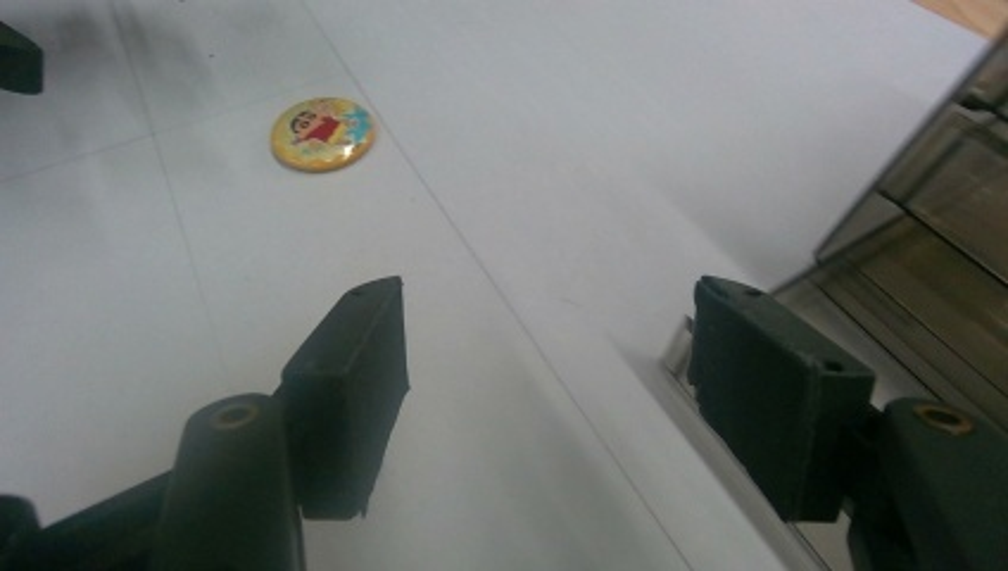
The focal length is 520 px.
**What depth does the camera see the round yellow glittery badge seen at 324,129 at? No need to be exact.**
9 inches

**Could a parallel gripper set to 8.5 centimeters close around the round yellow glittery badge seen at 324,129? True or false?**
True

